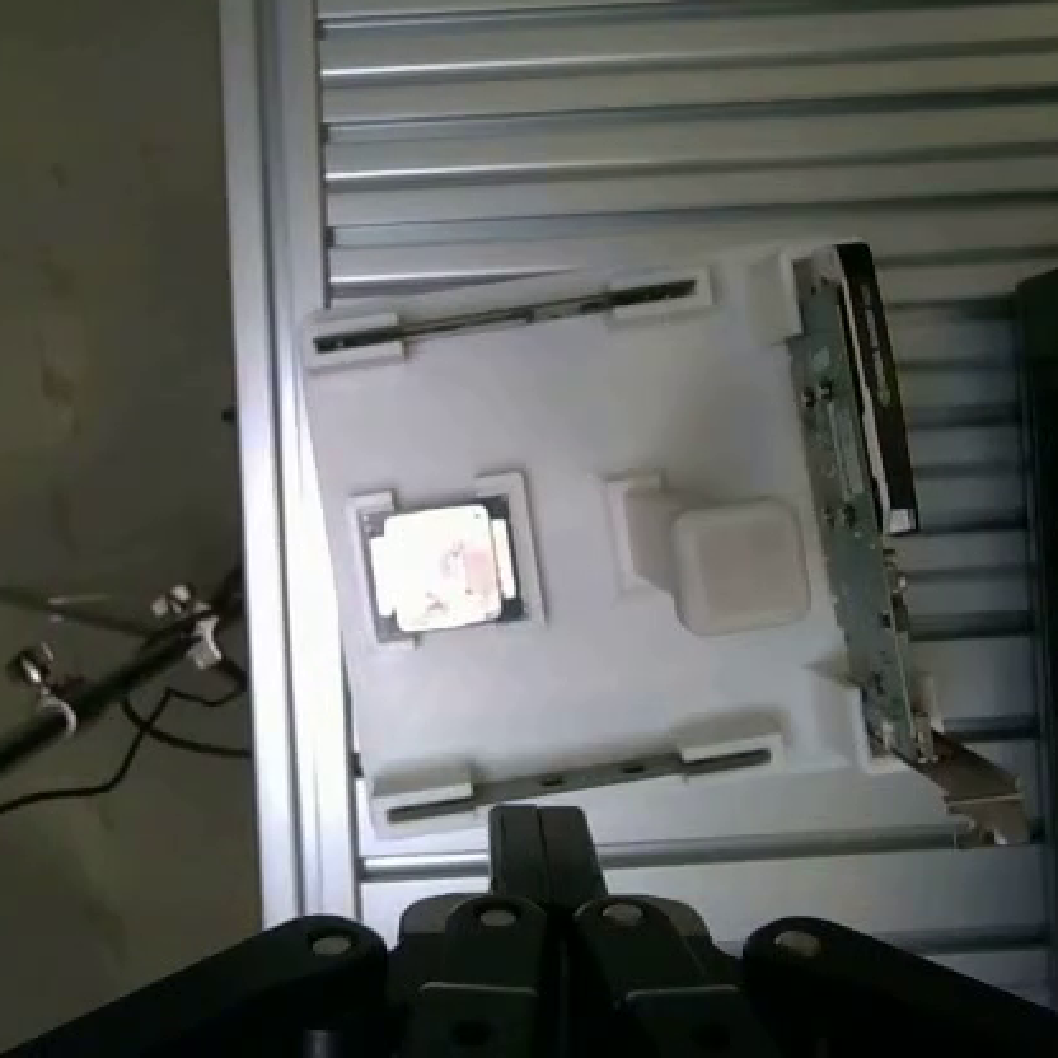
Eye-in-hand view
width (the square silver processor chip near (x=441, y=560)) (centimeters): 5.1
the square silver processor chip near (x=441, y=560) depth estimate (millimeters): 356
